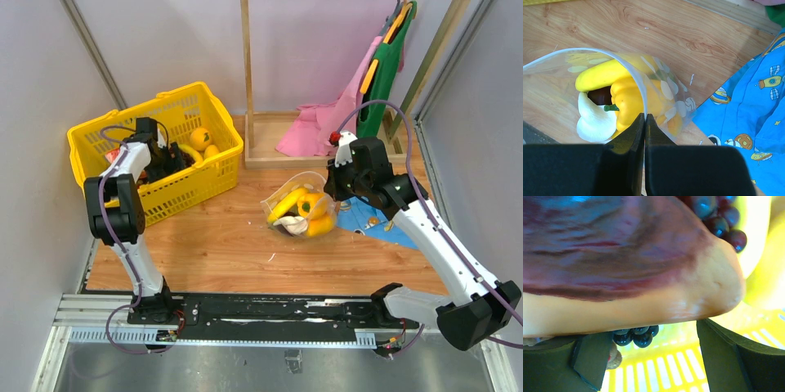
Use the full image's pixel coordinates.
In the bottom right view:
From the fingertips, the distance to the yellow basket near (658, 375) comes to 4 in.
